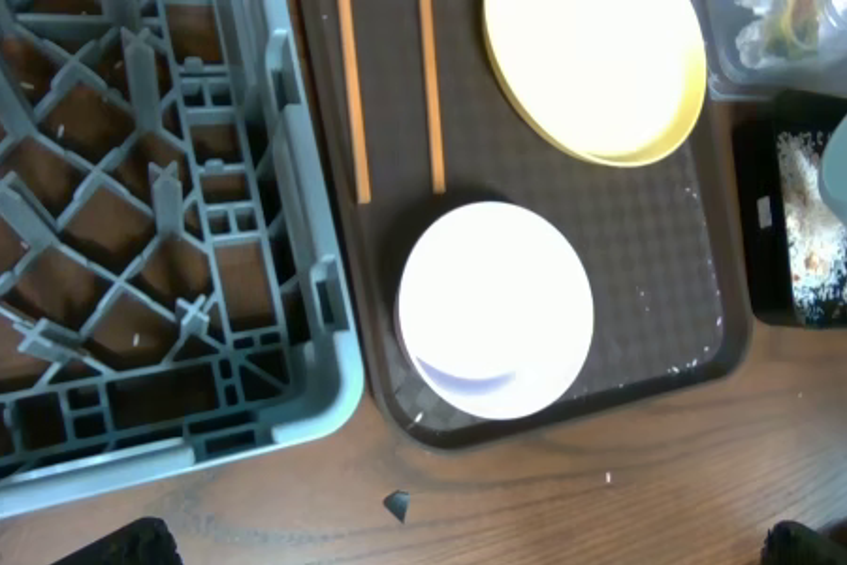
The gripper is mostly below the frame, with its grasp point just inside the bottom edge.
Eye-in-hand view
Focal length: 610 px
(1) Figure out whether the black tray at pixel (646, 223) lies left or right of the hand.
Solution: Right
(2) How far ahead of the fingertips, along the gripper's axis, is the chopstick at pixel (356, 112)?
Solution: 12.1 in
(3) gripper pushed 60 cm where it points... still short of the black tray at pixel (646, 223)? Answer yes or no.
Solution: No
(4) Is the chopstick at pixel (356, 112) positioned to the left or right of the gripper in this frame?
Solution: Left
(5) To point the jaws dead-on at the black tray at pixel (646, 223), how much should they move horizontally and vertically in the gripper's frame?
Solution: Right 5.3 in / down 1.9 in
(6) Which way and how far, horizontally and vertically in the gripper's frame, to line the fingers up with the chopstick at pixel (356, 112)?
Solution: Left 2.4 in / up 1.4 in
